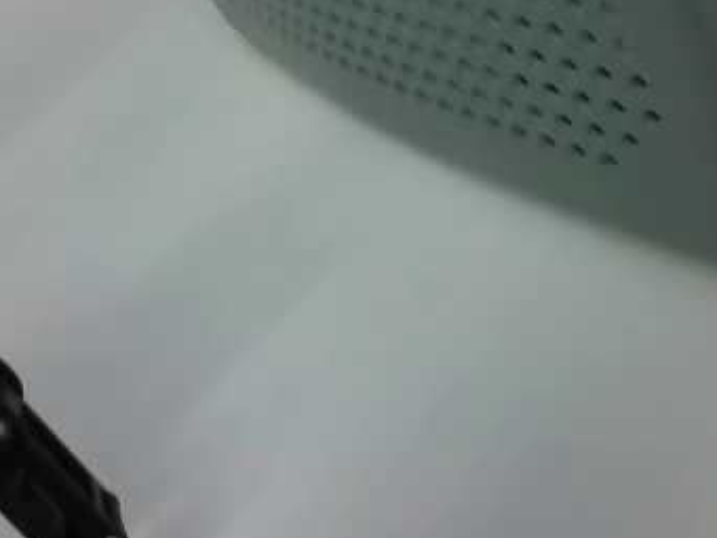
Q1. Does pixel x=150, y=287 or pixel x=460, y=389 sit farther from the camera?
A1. Pixel x=150, y=287.

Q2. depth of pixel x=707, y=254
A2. 31.7 cm.

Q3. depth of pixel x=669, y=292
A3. 32.6 cm.

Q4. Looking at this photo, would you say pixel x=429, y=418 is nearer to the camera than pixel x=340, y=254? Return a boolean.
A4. True

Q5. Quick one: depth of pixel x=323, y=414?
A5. 35.2 cm.

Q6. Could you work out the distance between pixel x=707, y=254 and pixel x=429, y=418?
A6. 8.2 cm.

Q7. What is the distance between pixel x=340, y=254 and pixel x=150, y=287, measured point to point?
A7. 7.3 cm.

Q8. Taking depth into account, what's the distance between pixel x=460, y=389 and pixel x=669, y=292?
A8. 5.9 cm.

